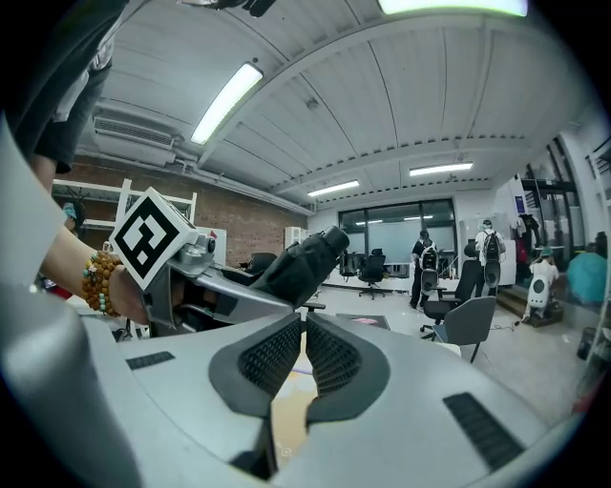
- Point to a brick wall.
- column 239, row 229
